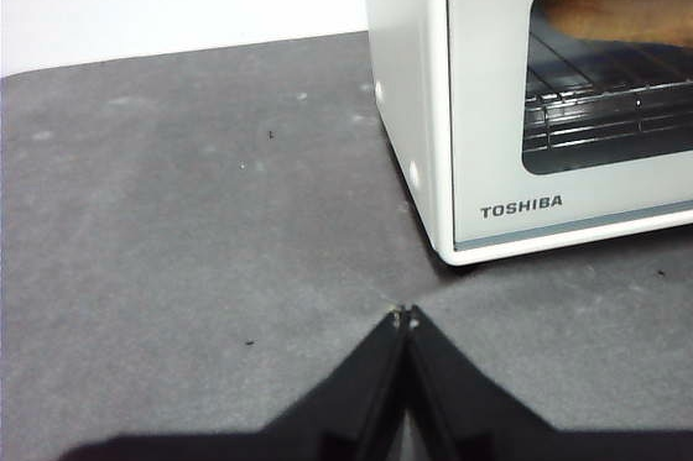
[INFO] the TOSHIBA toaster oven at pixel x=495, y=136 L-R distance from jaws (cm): 4 to the right
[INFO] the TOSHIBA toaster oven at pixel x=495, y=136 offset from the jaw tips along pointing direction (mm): 134
